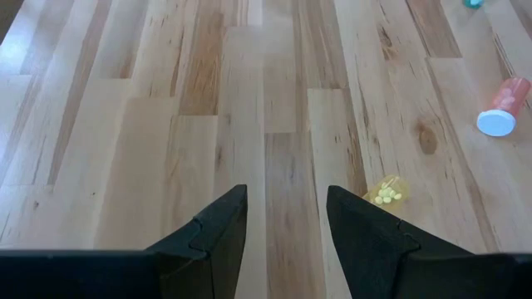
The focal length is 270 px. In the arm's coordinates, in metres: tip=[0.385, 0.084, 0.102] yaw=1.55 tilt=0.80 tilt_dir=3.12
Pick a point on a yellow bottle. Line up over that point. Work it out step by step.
Yellow bottle: pixel (384, 193)
Going straight down, the gripper lands at: (280, 239)
Error right in the picture ≈ 0.088 m
Error up in the picture ≈ 0.037 m
Picture right, in the arm's axes = (cos(yaw), sin(yaw)) = (cos(1.55), sin(1.55)) = (0.021, 1.000)
Picture up, in the arm's axes = (-sin(yaw), cos(yaw)) = (-1.000, 0.021)
Move = error right × picture right + error up × picture up = 0.088 × (0.021, 1.000) + 0.037 × (-1.000, 0.021) = (-0.035, 0.089) m
Target = tip + move = (0.385, 0.084) + (-0.035, 0.089) = (0.350, 0.173) m
Distance to move = √((-0.035)² + 0.089²) = 0.096 m
Lined up before the move (within 0.02 m)? 0.096 ≥ 0.02, so no
